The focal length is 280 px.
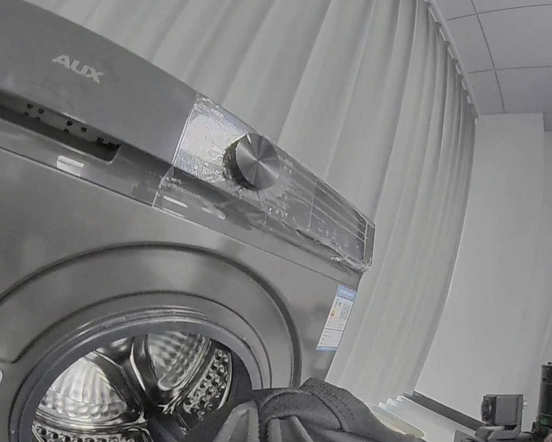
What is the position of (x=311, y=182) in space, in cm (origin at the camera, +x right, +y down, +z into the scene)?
(5.0, -5.4, 38.6)

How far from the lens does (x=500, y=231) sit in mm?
2091

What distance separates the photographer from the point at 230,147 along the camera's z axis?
289mm

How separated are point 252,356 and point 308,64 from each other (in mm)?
966

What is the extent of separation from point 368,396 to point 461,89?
9.099 feet

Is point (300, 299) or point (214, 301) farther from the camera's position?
point (300, 299)

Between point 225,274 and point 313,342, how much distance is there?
0.689ft

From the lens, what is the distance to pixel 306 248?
1.233ft

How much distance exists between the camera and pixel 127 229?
8.95 inches

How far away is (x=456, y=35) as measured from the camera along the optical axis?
6.303 feet

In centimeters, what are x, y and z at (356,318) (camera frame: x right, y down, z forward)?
(39.4, 46.1, 126.4)

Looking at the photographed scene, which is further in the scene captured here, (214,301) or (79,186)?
(214,301)

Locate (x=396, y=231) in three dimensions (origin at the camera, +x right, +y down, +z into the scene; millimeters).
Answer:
(642, 43, 1420)

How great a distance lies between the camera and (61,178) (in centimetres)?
18.7

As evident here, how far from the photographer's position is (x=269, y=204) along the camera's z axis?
32.1cm

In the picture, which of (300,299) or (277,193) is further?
(300,299)

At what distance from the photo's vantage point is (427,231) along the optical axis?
1.707m

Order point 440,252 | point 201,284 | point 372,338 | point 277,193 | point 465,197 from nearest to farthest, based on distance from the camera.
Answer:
point 201,284
point 277,193
point 372,338
point 440,252
point 465,197

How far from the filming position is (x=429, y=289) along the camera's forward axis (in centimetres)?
186.6

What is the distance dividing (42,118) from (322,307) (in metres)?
0.420

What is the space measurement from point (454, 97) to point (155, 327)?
2.727 metres

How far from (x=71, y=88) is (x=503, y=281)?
2788 mm

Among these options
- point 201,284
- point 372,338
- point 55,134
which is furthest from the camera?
point 372,338
